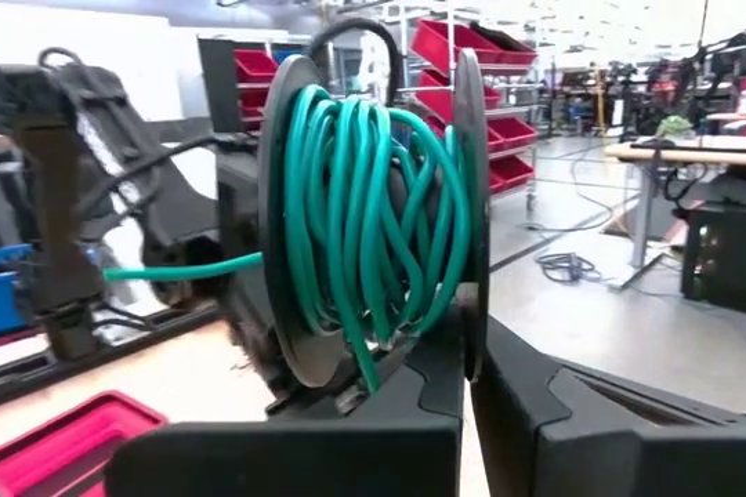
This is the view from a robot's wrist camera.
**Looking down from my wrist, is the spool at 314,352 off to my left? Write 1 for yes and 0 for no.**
1

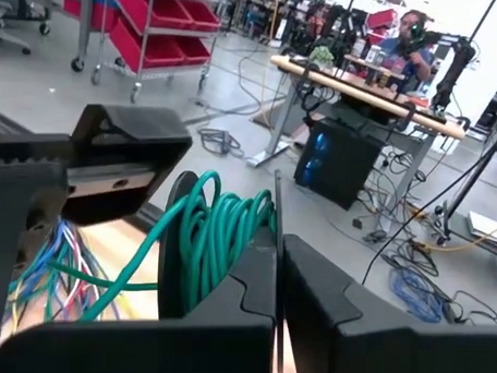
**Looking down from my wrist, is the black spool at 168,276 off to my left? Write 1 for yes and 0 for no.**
1

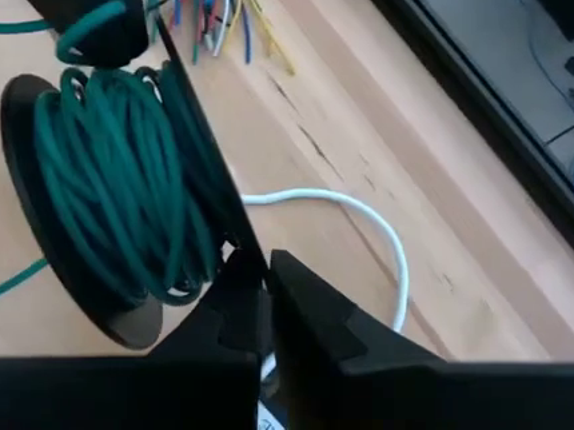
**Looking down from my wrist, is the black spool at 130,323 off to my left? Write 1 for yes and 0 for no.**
1

